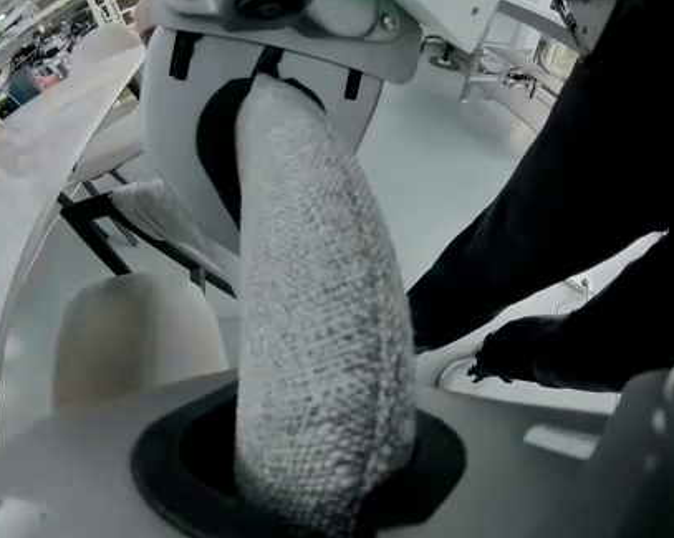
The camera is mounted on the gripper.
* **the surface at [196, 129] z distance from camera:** 0.086 m
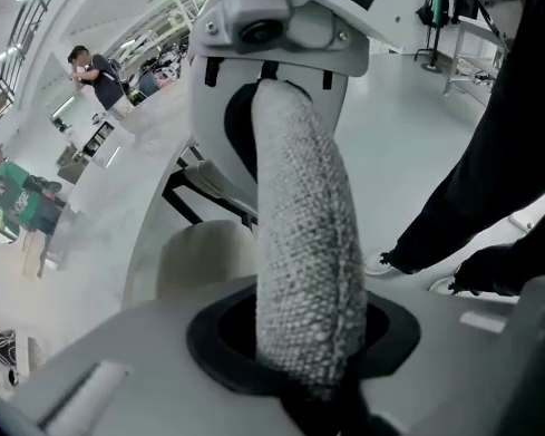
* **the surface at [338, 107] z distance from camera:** 0.105 m
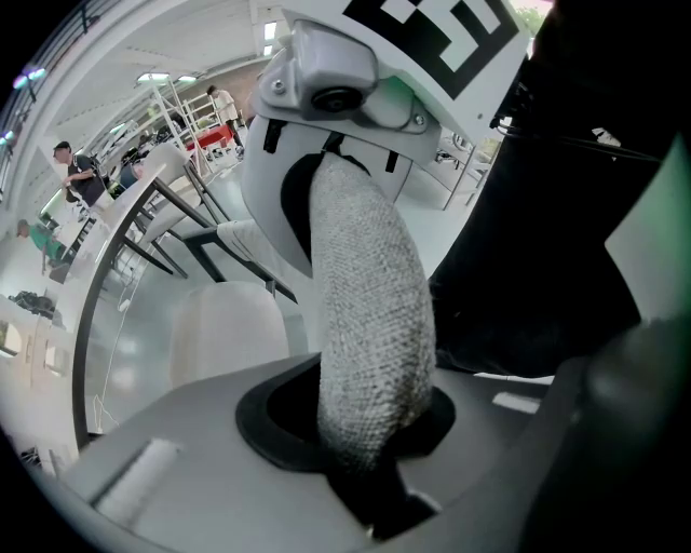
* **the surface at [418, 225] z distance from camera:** 1.141 m
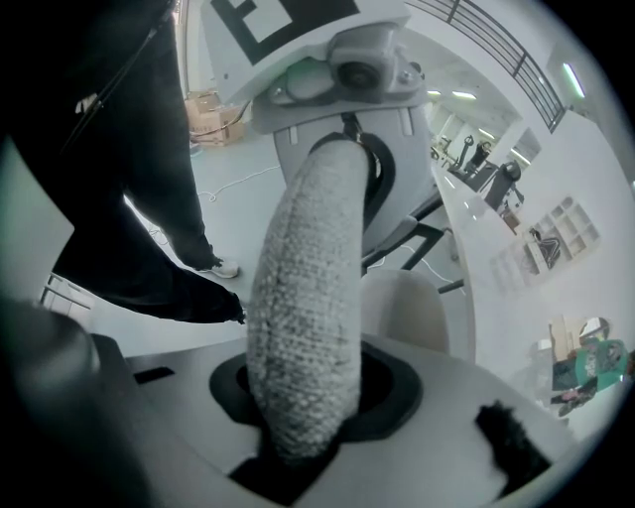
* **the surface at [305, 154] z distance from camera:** 0.083 m
